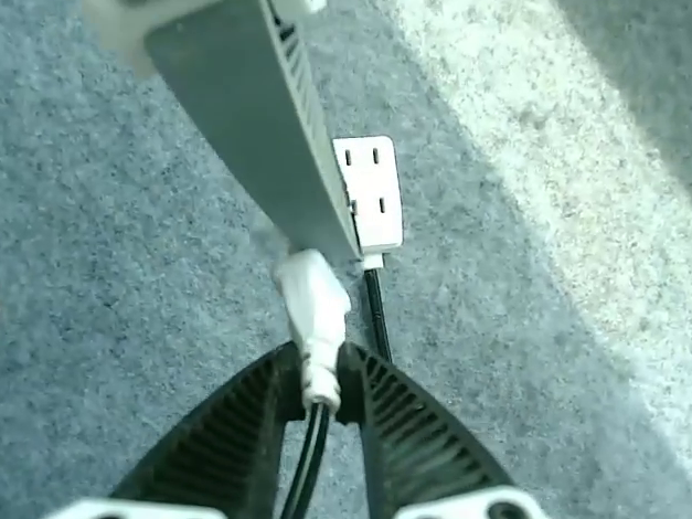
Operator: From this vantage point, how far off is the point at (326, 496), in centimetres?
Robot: about 20.9 cm
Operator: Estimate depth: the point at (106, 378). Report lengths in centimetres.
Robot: about 20.6 cm
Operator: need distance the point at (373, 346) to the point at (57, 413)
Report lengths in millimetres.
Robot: about 130 mm
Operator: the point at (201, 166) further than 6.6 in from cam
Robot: yes
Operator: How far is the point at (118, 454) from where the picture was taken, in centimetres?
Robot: about 20.2 cm
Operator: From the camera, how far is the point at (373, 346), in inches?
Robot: about 8.7 in
